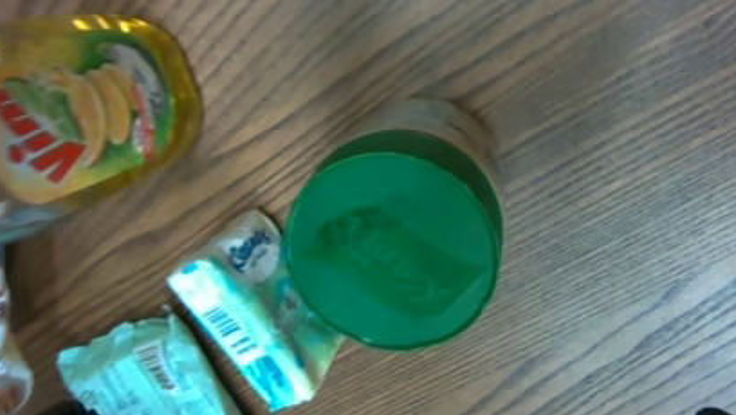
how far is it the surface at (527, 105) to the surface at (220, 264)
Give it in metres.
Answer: 0.136 metres
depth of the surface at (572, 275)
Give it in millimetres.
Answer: 252 millimetres
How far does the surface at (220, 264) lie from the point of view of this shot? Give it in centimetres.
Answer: 23.1 centimetres
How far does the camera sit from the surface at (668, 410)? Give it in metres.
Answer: 0.265 metres
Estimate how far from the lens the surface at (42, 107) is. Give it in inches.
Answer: 7.0 inches
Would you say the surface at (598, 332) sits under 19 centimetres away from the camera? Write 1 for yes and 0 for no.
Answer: 0
